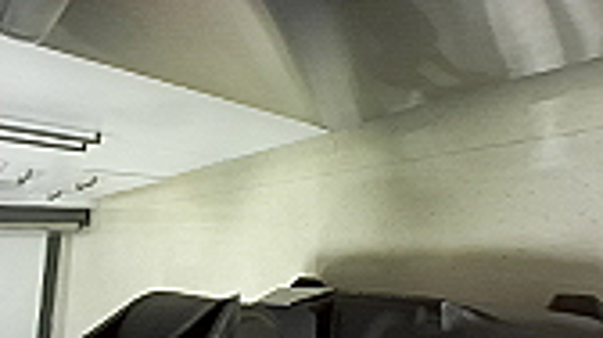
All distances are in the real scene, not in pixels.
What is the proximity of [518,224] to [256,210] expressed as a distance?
83.8 centimetres

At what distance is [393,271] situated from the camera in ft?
2.722

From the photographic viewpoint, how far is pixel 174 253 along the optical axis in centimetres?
163.4

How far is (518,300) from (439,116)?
42.9cm

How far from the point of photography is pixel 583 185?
1.998 feet

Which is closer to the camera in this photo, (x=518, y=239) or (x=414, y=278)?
(x=518, y=239)

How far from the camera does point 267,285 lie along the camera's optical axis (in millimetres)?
1140

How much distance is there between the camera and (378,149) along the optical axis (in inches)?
35.14

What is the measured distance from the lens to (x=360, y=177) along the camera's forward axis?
0.923 metres

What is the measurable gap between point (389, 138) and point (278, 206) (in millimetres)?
475

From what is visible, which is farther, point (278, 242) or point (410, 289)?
point (278, 242)

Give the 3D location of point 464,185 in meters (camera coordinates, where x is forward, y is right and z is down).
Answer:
(0.743, 0.375, 0.037)

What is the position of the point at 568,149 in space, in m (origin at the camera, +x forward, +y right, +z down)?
(0.629, 0.521, -0.039)

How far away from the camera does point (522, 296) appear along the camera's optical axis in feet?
2.132

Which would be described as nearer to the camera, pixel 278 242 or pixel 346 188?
pixel 346 188

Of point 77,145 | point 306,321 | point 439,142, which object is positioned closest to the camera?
point 306,321

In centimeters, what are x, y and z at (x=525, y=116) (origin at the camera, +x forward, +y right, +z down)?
(68.0, 47.2, -11.0)

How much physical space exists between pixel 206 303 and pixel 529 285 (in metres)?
0.646

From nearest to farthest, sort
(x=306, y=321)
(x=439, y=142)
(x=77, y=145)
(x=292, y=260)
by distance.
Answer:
(x=306, y=321) → (x=439, y=142) → (x=77, y=145) → (x=292, y=260)

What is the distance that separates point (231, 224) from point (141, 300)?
1.082 meters

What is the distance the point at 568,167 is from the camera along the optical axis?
627 millimetres

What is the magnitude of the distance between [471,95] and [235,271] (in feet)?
3.343

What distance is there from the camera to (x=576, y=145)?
2.040 feet
